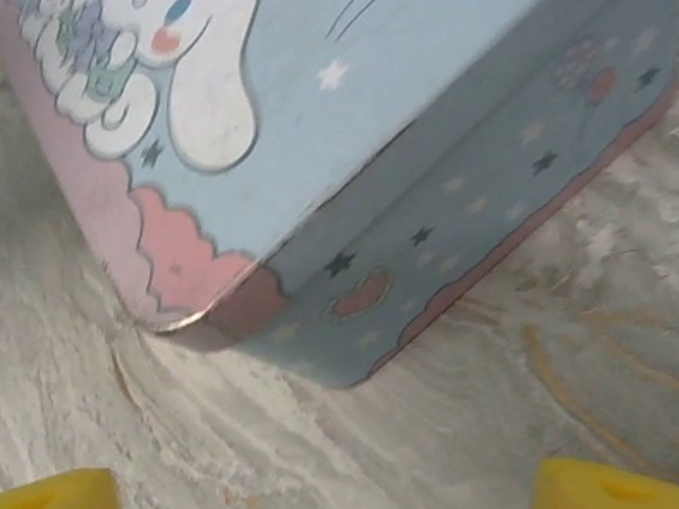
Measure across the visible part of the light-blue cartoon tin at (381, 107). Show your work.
True span ≈ 15.6 cm
Edges: (24, 107), (664, 107)
Apparent span = 664 - 24 = 640 px
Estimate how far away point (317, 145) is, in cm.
11.8
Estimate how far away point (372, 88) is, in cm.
11.7
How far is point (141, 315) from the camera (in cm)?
12.3
